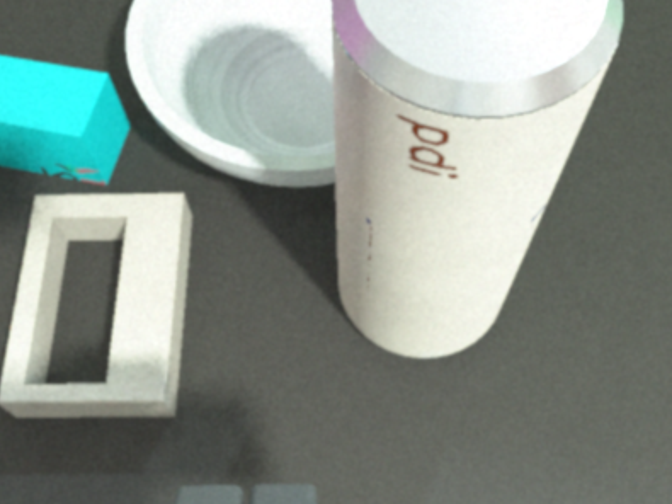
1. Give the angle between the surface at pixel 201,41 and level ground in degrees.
47 deg.
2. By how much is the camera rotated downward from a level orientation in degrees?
64 deg.
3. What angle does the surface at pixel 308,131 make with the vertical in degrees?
90 deg.
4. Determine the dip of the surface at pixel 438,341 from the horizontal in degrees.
90 deg.
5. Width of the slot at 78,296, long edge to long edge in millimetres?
24 millimetres.
